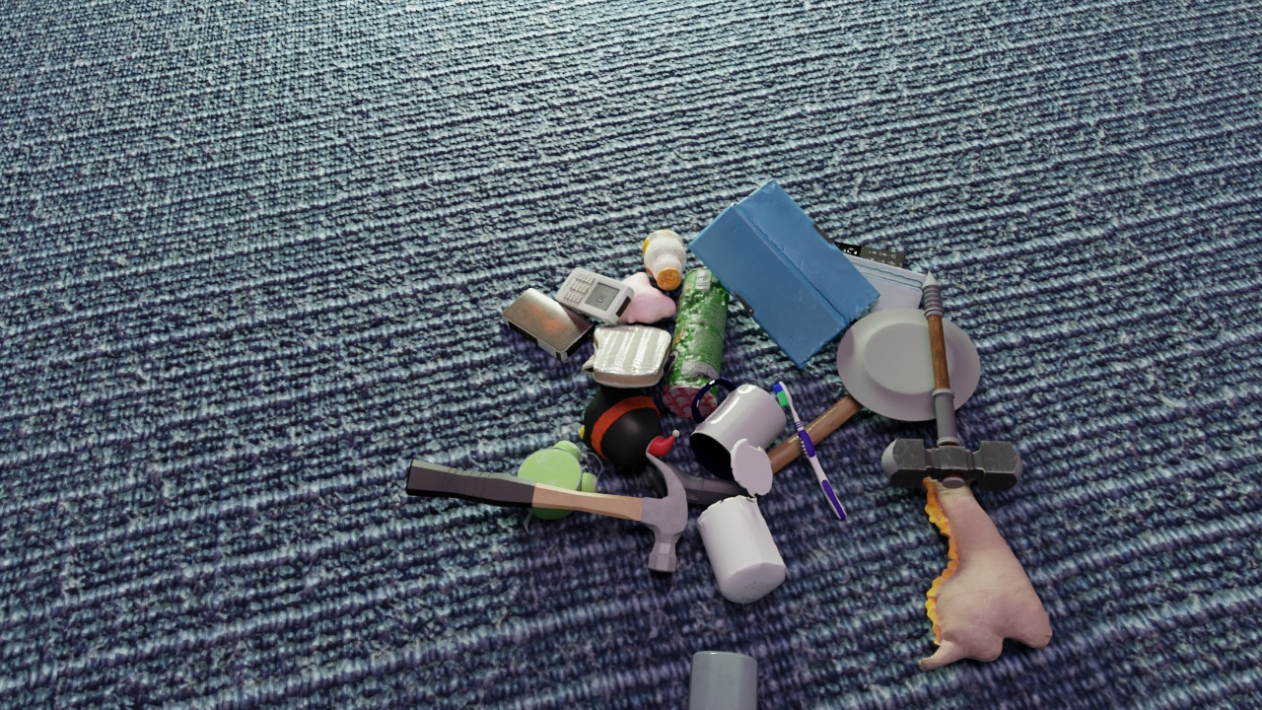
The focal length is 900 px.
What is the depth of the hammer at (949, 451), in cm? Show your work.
Edges: (924, 286), (1015, 482)
Real size across the view ≈ 26.9 cm
Size in the image = sqrt((1015 - 924)^2 + (482 - 286)^2) = 216 px
Distance = focal length * real size / size in the image = 900 * 26.9 / 216 = 112.1 cm
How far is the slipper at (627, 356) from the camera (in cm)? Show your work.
Edges: (585, 362), (667, 362)
Real size across the view ≈ 10.6 cm
Size in the image = 667 - 585 = 82 px
Distance = focal length * real size / size in the image = 900 * 10.6 / 82 = 116.3 cm
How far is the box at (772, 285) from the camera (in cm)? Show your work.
Edges: (728, 207), (842, 332)
Real size across the view ≈ 23.0 cm
Size in the image = sqrt((842 - 728)^2 + (332 - 207)^2) = 169 px
Distance = focal length * real size / size in the image = 900 * 23.0 / 169 = 122.5 cm
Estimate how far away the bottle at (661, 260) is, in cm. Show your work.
Edges: (664, 229), (664, 291)
Real size across the view ≈ 9.1 cm
Size in the image = 291 - 229 = 62 px
Distance = focal length * real size / size in the image = 900 * 9.1 / 62 = 132.1 cm
